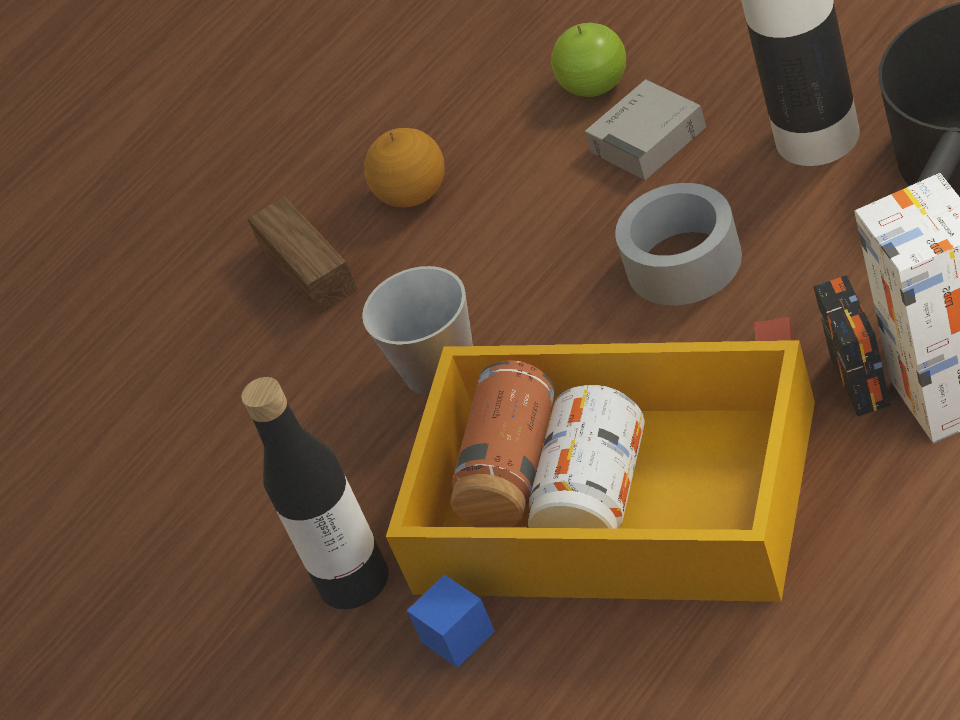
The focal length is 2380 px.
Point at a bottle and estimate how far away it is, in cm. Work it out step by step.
Location: (315, 503)
Opposite edges: (275, 509), (343, 475)
Size in pixels = sqrt((343 - 275)^2 + (509 - 475)^2) = 76 px
Real size ≈ 5.8 cm
Depth = focal length * real size / size in pixels = 2380 * 5.8 / 76 = 181.6 cm
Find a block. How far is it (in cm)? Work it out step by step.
Location: (302, 254)
Opposite edges: (283, 271), (322, 236)
Size in pixels = sqrt((322 - 283)^2 + (271 - 236)^2) = 52 px
Real size ≈ 4.8 cm
Depth = focal length * real size / size in pixels = 2380 * 4.8 / 52 = 219.7 cm
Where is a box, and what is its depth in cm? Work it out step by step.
Location: (645, 129)
Opposite edges: (608, 161), (682, 97)
Size in pixels = sqrt((682 - 608)^2 + (161 - 97)^2) = 98 px
Real size ≈ 9.0 cm
Depth = focal length * real size / size in pixels = 2380 * 9.0 / 98 = 218.6 cm
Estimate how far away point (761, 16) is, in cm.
200.8
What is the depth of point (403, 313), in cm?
206.4
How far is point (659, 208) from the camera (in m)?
2.08
